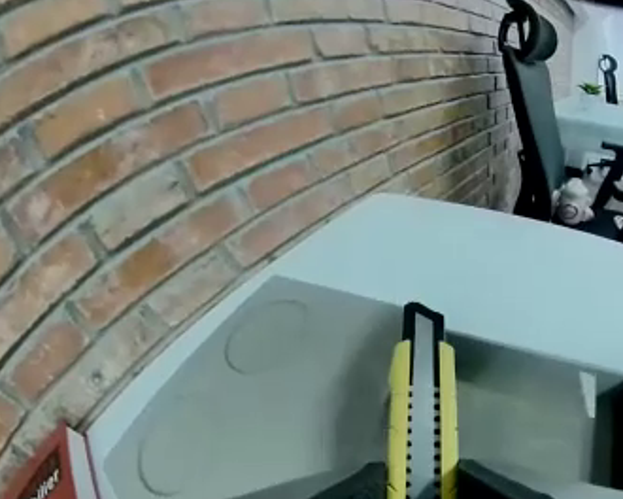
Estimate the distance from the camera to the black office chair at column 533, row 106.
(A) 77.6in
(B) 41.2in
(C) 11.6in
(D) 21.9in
(D) 21.9in

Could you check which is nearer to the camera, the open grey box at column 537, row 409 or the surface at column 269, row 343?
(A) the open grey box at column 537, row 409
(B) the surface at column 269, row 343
(A) the open grey box at column 537, row 409

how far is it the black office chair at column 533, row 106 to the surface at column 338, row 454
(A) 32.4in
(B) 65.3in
(A) 32.4in

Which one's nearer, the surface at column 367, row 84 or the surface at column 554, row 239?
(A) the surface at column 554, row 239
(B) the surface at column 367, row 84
(A) the surface at column 554, row 239

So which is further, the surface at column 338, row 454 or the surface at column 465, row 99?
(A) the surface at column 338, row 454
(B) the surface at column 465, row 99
(B) the surface at column 465, row 99

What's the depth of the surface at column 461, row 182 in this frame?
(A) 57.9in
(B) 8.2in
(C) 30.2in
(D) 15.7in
(C) 30.2in

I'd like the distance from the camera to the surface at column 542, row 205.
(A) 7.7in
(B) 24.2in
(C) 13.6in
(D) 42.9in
(B) 24.2in

